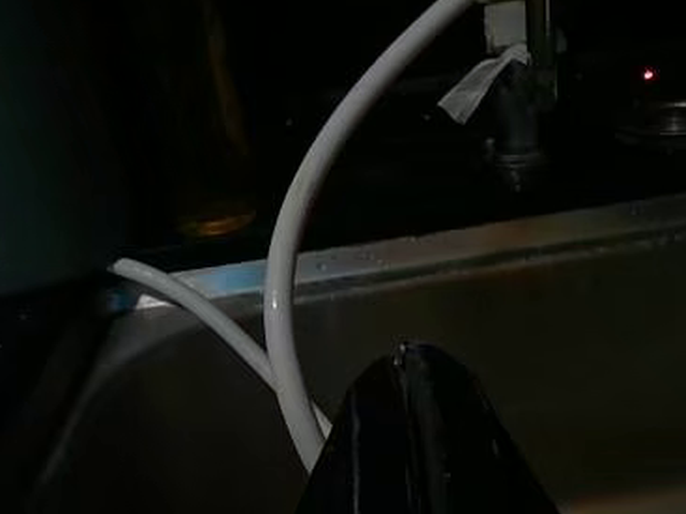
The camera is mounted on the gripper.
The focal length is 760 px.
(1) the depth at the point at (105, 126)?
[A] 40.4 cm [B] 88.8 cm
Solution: A
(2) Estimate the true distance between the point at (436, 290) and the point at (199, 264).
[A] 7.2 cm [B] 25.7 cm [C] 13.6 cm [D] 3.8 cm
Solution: C
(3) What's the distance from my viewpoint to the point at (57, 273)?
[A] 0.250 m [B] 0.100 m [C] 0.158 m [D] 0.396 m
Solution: D
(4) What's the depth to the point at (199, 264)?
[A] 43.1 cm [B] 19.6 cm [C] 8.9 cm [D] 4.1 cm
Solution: A
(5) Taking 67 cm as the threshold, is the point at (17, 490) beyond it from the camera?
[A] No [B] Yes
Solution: A
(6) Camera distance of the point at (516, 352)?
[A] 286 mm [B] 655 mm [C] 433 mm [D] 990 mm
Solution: C
